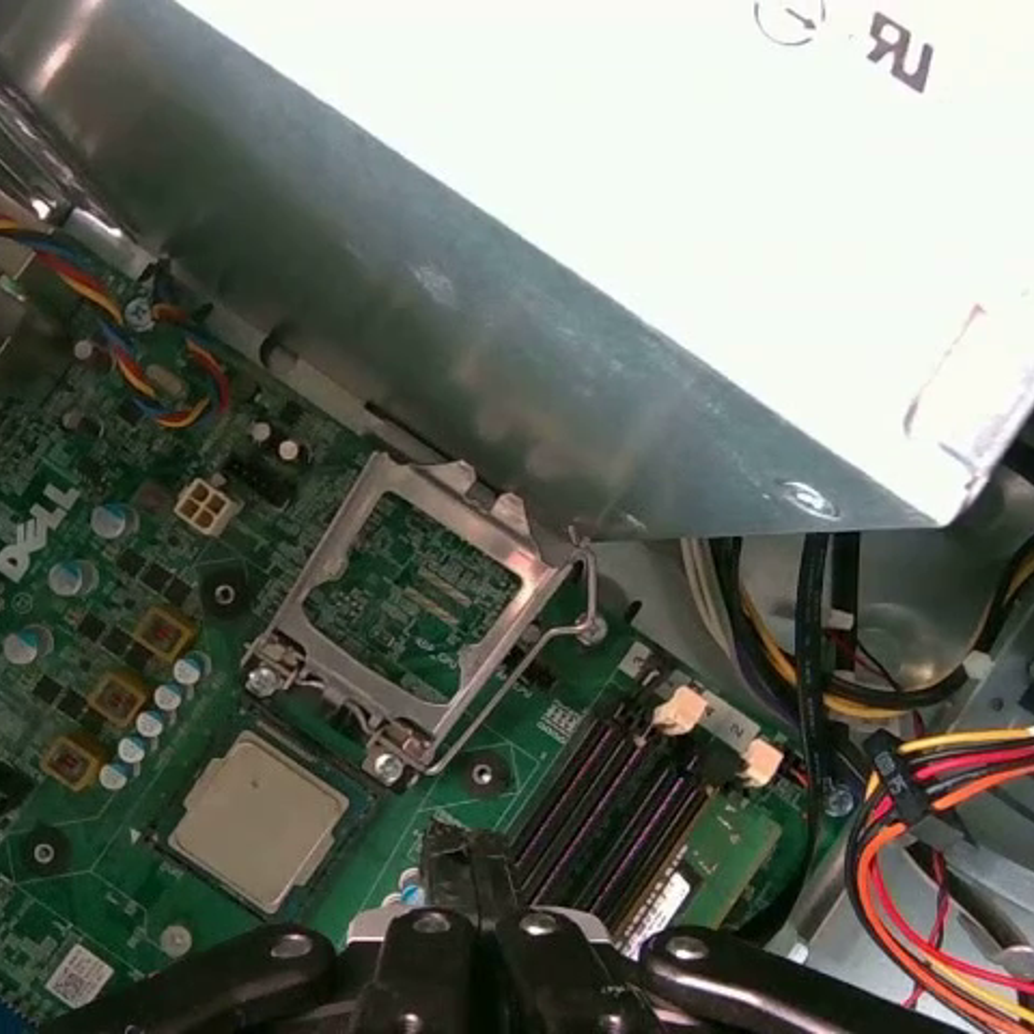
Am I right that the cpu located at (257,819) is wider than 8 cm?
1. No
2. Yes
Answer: 1
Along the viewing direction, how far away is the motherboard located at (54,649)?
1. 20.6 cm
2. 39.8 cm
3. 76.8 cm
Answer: 1
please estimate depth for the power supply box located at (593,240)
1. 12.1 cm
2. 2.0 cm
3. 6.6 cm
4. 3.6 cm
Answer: 3
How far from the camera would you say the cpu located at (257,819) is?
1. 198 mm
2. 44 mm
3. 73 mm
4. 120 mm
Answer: 1
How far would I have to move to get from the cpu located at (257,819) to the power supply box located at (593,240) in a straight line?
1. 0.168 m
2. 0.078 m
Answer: 1
